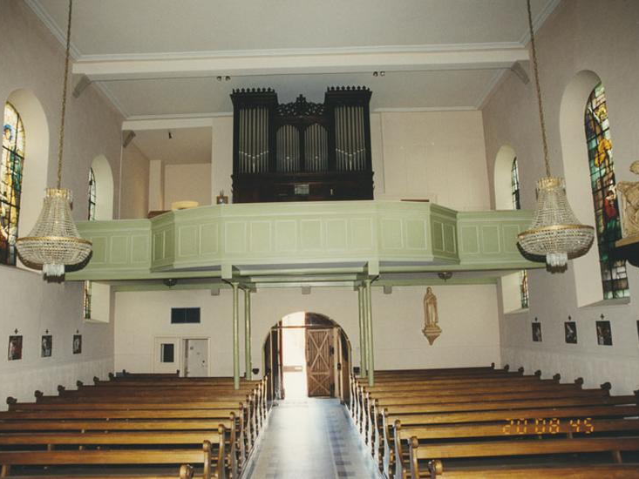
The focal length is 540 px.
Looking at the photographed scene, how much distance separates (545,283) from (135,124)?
11584 millimetres

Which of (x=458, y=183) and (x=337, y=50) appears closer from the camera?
(x=337, y=50)

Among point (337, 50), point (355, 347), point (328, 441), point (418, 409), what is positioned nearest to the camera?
point (418, 409)

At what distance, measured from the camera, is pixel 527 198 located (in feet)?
40.5

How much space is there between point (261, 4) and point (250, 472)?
843 cm

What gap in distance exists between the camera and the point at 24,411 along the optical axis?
7.81 meters

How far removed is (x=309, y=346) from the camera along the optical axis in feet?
62.5

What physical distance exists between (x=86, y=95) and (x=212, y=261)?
19.5 feet

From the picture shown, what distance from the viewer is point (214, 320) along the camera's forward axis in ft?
49.6

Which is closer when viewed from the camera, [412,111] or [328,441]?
[328,441]

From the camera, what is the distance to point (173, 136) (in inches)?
636

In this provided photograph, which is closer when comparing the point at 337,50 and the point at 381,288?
the point at 337,50

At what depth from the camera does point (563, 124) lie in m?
10.8

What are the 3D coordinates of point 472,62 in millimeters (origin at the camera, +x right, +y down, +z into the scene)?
(3485, -4054, 12323)

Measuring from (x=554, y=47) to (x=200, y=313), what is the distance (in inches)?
430

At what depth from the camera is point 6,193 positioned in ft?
32.7

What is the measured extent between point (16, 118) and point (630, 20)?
1090 centimetres

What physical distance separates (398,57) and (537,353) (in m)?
7.42

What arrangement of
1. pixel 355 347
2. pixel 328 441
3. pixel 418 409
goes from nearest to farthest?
1. pixel 418 409
2. pixel 328 441
3. pixel 355 347

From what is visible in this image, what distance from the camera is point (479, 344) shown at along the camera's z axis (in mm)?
14783

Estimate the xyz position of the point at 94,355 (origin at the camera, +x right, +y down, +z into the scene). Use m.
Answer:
(-5.57, 2.88, 13.29)

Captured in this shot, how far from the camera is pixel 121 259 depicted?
11.2 metres

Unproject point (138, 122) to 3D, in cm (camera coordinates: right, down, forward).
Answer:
(-519, -336, 1536)
